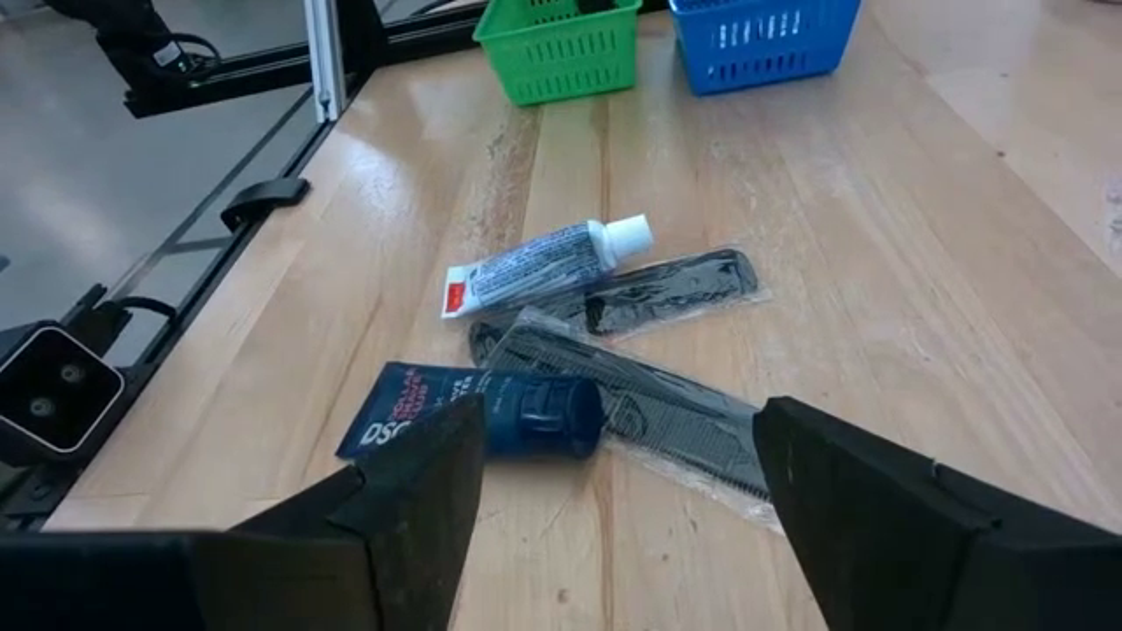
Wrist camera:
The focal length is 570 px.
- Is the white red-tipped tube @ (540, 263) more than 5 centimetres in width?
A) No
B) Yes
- A
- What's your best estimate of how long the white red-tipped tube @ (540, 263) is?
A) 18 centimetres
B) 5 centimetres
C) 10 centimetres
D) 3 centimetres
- C
